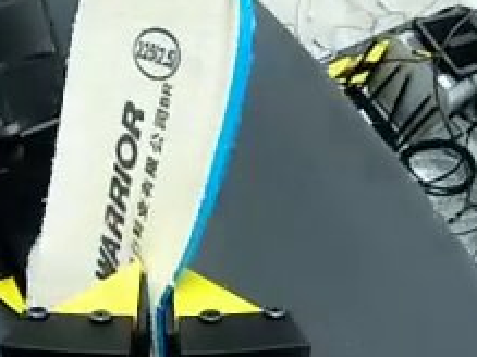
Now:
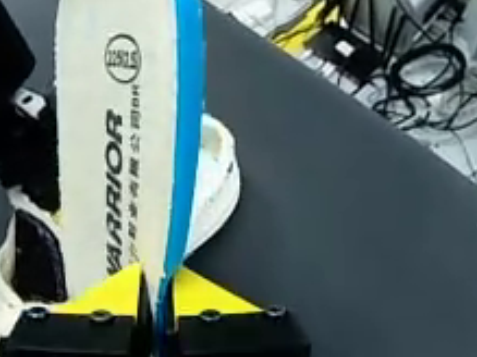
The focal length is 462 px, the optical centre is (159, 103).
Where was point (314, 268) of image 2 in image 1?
out of view
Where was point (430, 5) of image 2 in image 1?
[460, 103]
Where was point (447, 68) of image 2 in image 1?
[456, 170]
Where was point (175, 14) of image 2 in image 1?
moved
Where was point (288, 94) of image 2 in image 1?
[416, 242]
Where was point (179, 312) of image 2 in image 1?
on the gripper
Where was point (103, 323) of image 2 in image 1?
on the gripper
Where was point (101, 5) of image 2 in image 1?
moved
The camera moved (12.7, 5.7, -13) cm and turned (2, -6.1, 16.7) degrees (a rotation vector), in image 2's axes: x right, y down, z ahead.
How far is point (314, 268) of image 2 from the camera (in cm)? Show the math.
Match in image 1: out of view, so can't triangulate
Estimated depth: about 30.3 cm
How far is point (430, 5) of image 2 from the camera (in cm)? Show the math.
Match in image 1: (460, 103)
Lens distortion: too large to triangulate
Estimated depth: about 103.0 cm
